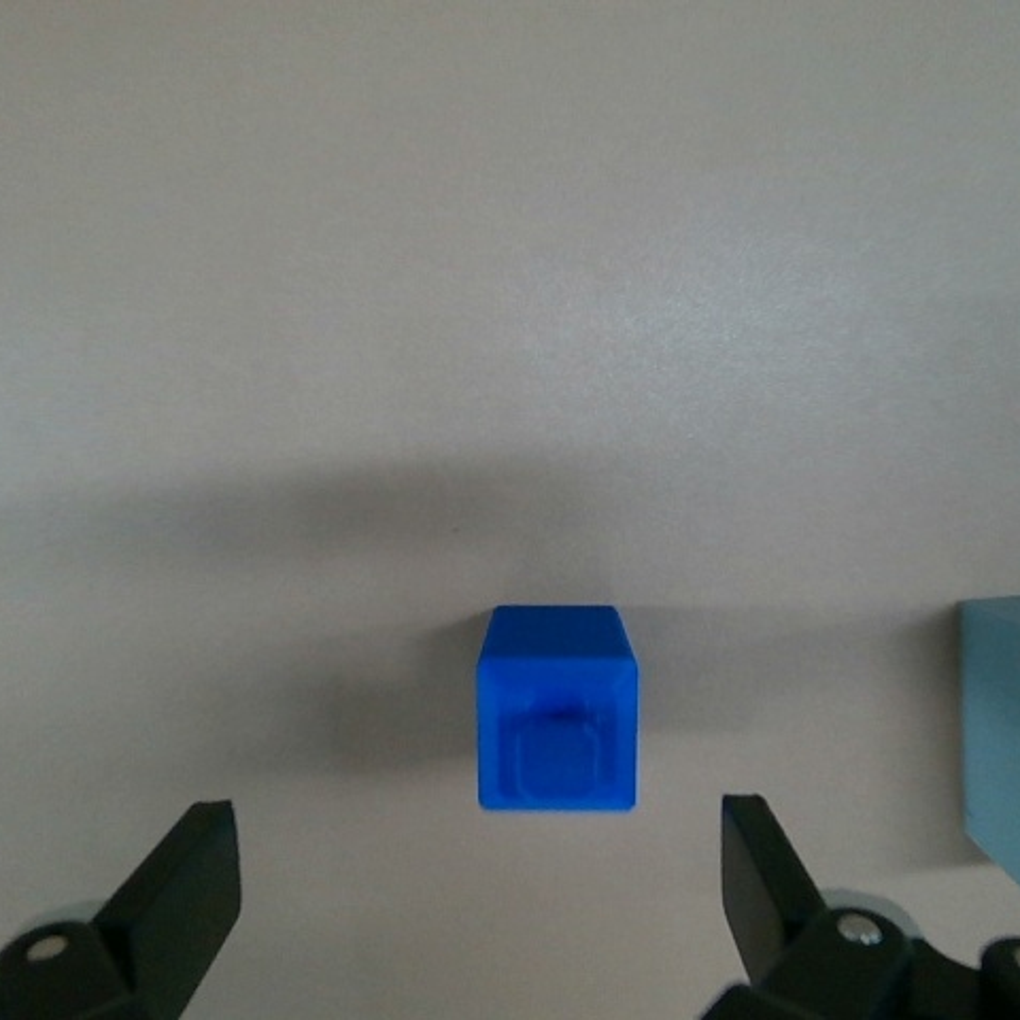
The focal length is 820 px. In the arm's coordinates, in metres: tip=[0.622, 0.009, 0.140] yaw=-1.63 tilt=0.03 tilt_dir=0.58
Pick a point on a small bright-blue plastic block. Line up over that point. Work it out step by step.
Small bright-blue plastic block: pixel (555, 668)
Where the gripper would land: (510, 667)
Offset right in the image: about 0.013 m
Offset up in the image: about 0.000 m
Image right, in the arm's axes = (cos(yaw), sin(yaw)) = (cos(-1.63), sin(-1.63)) = (-0.059, -0.998)
Image up, in the arm's axes = (-sin(yaw), cos(yaw)) = (0.998, -0.059)
Move = offset right * image right + offset up * image up = 0.013 * (-0.059, -0.998) + 0.000 * (0.998, -0.059) = (-0.001, -0.013) m
New position = tip + move = (0.622, 0.009) + (-0.001, -0.013) = (0.621, -0.004) m
Length of the move = sqrt((-0.001)^2 + (-0.013)^2) = 0.013 m
Lined up to begin with (within 0.02 m)? 0.013 < 0.02, so yes
